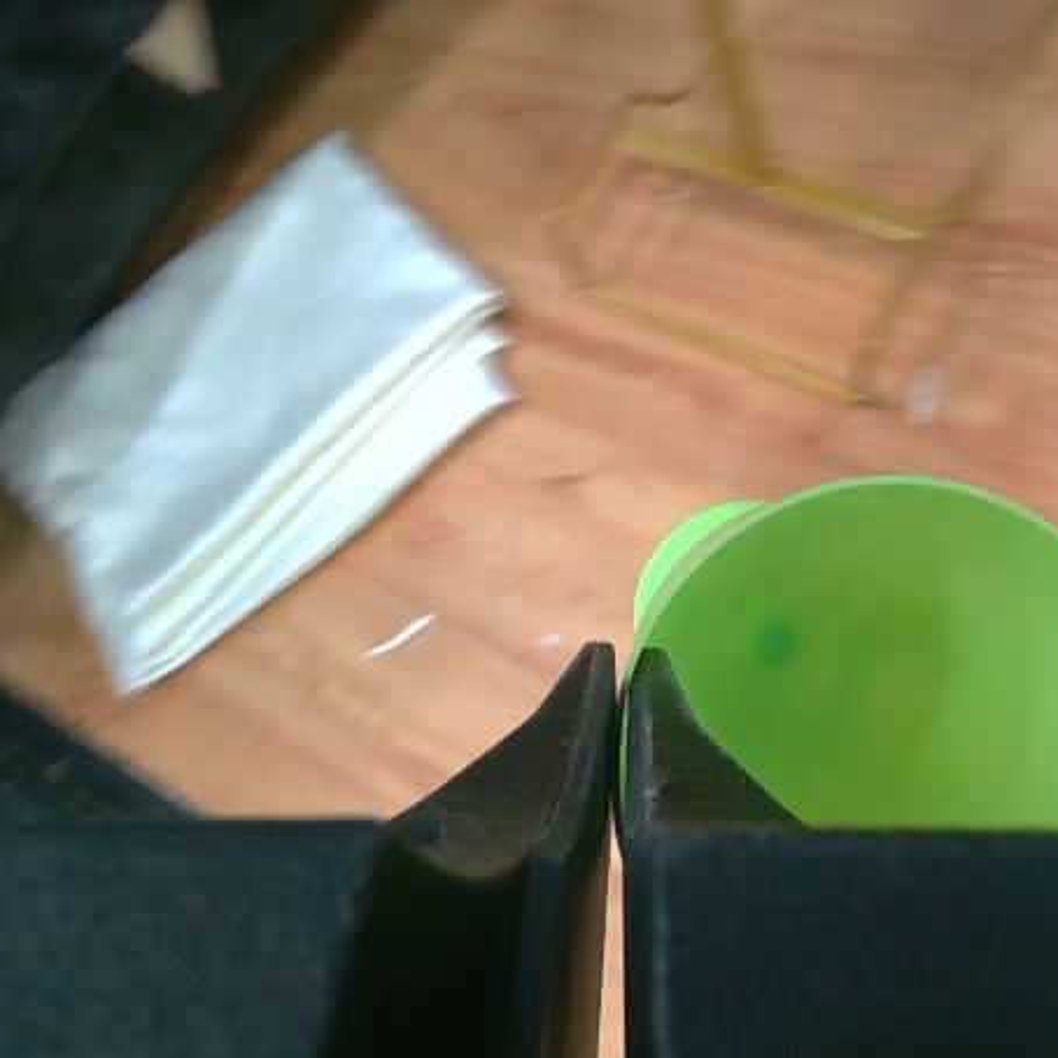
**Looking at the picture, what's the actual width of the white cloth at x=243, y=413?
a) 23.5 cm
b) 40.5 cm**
a

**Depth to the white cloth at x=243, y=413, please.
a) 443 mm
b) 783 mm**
a

